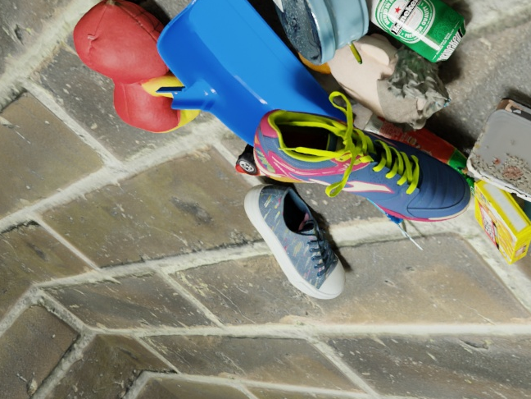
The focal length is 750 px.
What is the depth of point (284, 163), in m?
0.939
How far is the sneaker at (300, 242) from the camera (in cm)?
117.0
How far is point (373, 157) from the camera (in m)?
0.740
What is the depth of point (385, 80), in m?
0.749
